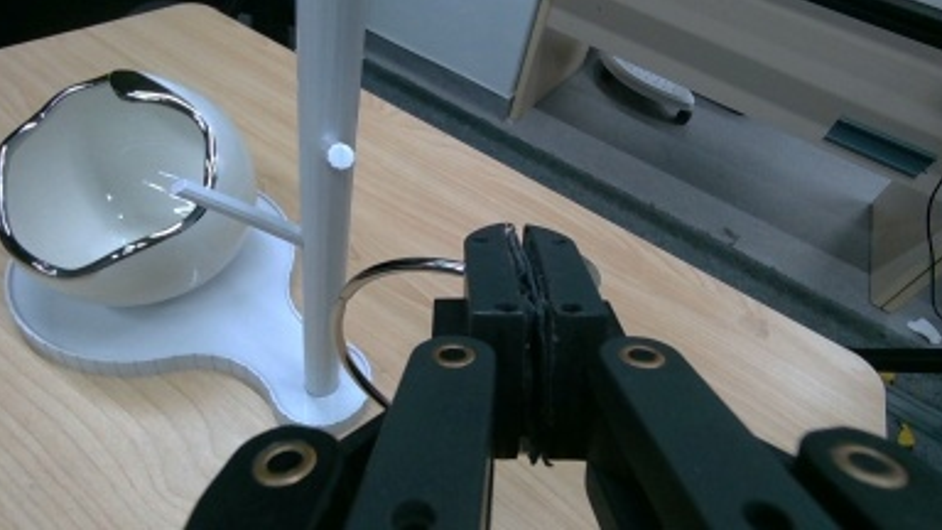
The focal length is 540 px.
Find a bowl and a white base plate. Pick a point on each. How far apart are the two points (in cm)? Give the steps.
Bowl: pixel (111, 153), depth ~ 33.0 cm
White base plate: pixel (224, 327), depth ~ 32.1 cm
Difference in the image plane ~ 13.1 cm
Depth difference = 33.0 - 32.1 = 0.9 cm
Straight-line distance = sqrt(difference in the image plane**2 + depth difference**2) = sqrt(13.1**2 + 0.9**2) = 13.1 cm
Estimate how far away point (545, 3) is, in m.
1.449
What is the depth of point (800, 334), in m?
0.432
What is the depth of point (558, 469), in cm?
31.2
